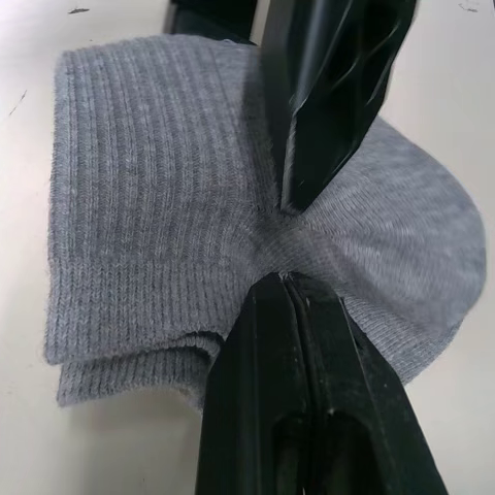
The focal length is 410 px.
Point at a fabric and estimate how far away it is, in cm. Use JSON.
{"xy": [167, 222], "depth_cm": 8.8}
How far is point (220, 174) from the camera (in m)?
0.093
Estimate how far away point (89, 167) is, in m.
0.085
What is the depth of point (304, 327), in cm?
6.9
